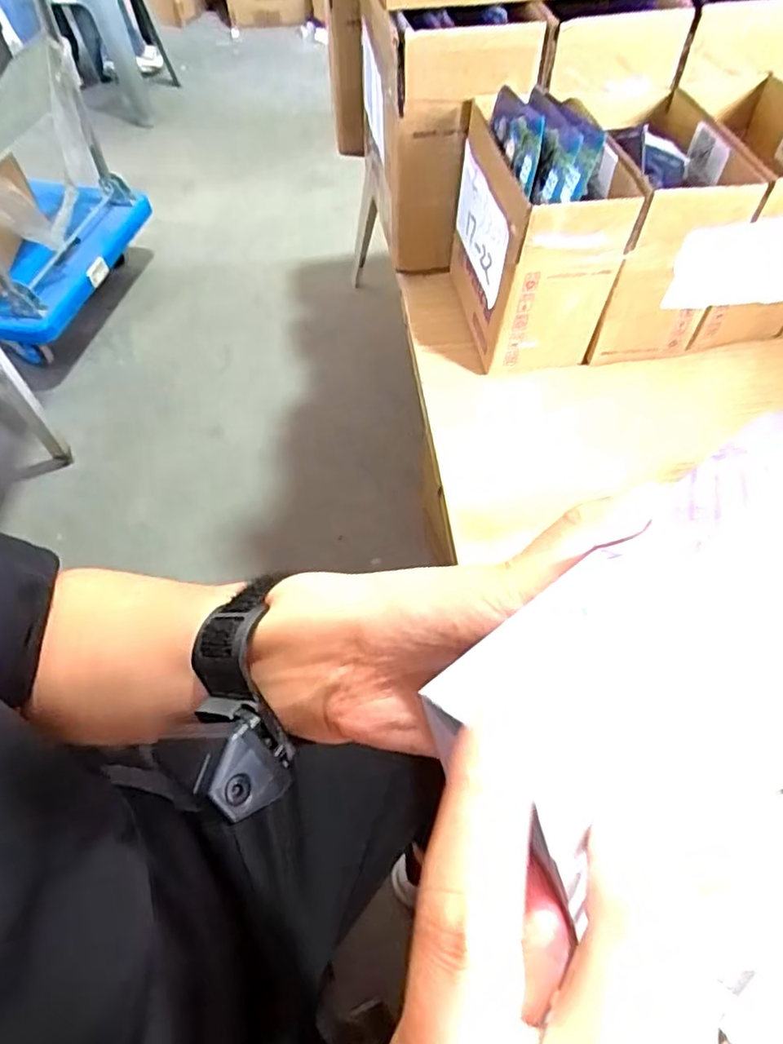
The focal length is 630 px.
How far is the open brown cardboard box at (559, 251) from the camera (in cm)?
50.3
